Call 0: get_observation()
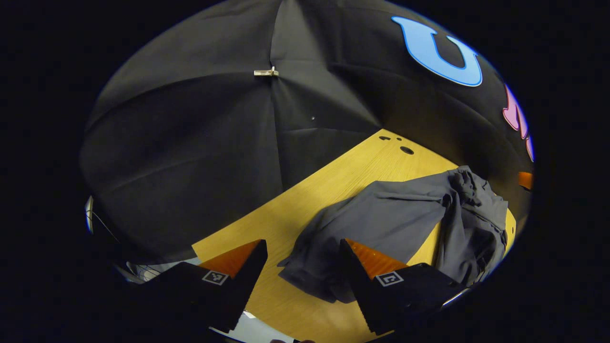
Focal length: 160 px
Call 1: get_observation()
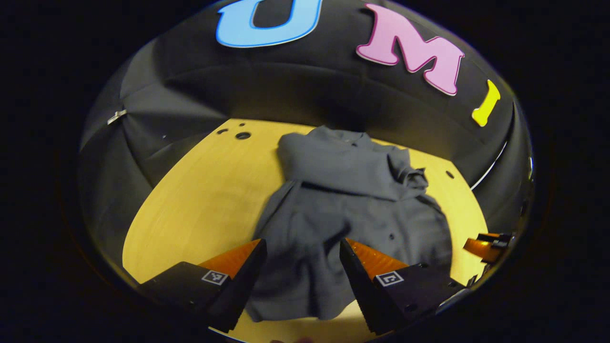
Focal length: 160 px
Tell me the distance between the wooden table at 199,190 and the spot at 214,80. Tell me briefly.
Straight line: 16.2 inches.
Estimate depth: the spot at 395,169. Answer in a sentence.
It's roughly 12.3 inches from the lens.
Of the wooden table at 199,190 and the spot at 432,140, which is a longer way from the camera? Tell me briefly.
Looks like the spot at 432,140.
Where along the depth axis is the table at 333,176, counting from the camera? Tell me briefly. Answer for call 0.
Looks like 12.3 inches.
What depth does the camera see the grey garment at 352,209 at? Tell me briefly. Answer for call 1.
9.7 inches or so.
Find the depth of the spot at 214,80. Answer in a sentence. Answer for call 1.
I'd say 13.8 inches.
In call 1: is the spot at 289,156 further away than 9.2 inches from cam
Yes
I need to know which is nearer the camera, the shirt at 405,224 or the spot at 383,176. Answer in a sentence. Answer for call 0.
The shirt at 405,224 is nearer the lens.
